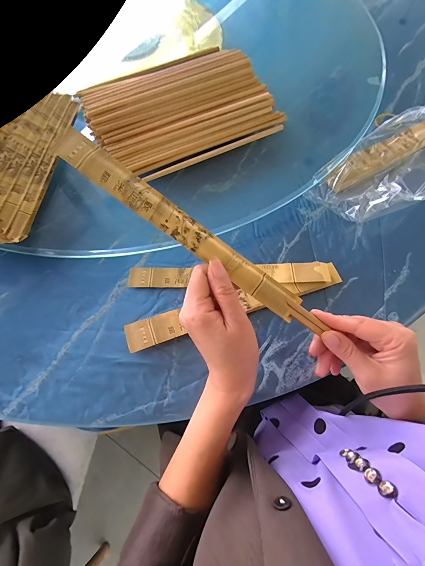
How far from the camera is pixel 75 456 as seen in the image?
0.56 metres

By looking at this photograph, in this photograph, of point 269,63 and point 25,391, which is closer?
point 25,391

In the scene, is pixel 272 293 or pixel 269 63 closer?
pixel 272 293

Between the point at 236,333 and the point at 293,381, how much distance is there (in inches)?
5.38

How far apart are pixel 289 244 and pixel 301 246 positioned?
0.02 metres

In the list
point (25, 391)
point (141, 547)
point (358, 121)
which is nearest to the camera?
point (141, 547)

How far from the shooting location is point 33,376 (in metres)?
0.34

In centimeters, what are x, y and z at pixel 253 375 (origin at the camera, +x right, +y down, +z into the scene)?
(3.9, 8.8, 26.5)

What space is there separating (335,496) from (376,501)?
2.7 cm

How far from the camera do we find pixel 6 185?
1.230ft

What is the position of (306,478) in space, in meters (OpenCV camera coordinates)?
(0.079, 0.164, 0.236)

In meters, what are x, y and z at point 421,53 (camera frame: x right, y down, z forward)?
(0.416, -0.458, 0.560)

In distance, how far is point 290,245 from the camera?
0.40 metres

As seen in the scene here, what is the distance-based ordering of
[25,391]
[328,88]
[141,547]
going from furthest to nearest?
[328,88] > [25,391] > [141,547]

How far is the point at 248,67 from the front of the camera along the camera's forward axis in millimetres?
437

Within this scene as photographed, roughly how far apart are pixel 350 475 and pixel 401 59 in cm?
72.5

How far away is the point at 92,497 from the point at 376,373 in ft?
3.32

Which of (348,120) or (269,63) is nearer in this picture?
(348,120)

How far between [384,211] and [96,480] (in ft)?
3.55

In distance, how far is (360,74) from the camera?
50.4 cm

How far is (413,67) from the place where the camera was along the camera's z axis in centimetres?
54.3

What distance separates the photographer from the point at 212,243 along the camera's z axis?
25.6 centimetres

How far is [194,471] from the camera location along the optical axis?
26.4 cm
